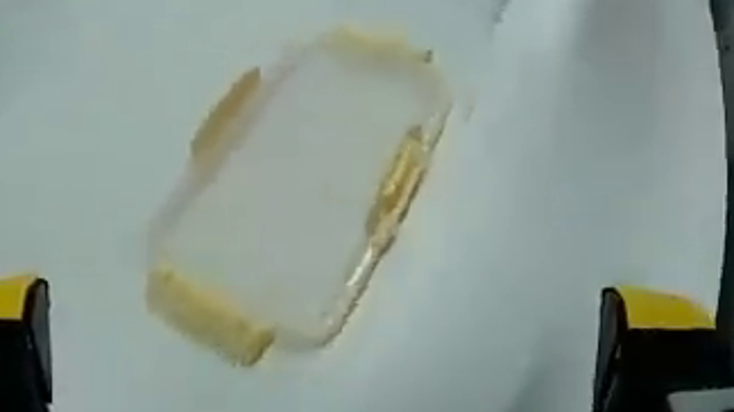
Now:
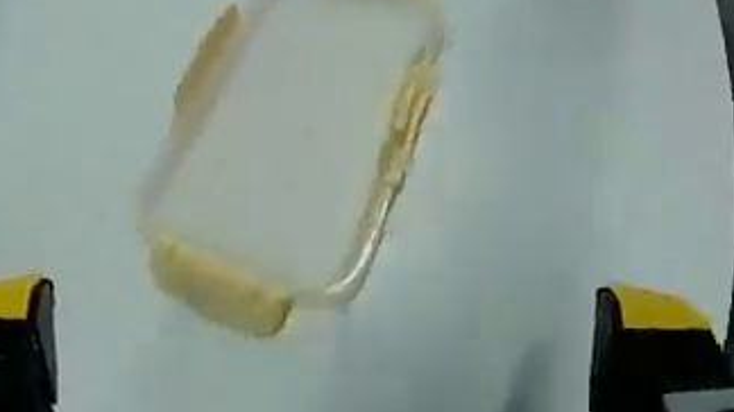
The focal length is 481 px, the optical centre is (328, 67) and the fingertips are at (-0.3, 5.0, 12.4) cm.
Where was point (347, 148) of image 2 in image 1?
[338, 209]
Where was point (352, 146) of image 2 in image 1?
[343, 208]
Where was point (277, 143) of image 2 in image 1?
[279, 197]
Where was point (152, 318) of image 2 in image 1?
[148, 336]
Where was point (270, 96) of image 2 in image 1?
[279, 154]
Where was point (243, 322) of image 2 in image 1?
[231, 350]
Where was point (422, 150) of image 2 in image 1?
[412, 216]
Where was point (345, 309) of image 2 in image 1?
[322, 350]
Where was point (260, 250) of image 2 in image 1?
[250, 290]
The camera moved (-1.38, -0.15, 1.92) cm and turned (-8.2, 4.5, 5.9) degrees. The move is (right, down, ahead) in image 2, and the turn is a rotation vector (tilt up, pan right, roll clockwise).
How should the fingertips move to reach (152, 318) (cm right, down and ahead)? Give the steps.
In image 1: (148, 336)
Lens distortion: too large to triangulate
Depth by eye ≈ 17.7 cm
Right of the camera ≈ -7.6 cm
Down from the camera ≈ 10.8 cm
From the fingertips = (right, down, depth) - fingertips = (-7.6, 10.8, 17.7) - (-0.3, 5.0, 12.4) = (-7.3, 5.8, 5.3) cm
Between the fingers? no
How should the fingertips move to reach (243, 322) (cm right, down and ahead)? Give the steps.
In image 1: (231, 350)
Lens distortion: too large to triangulate
Depth by eye ≈ 17.3 cm
Right of the camera ≈ -3.4 cm
Down from the camera ≈ 10.3 cm
From the fingertips = (right, down, depth) - fingertips = (-3.4, 10.3, 17.3) - (-0.3, 5.0, 12.4) = (-3.1, 5.3, 4.9) cm
Between the fingers? no
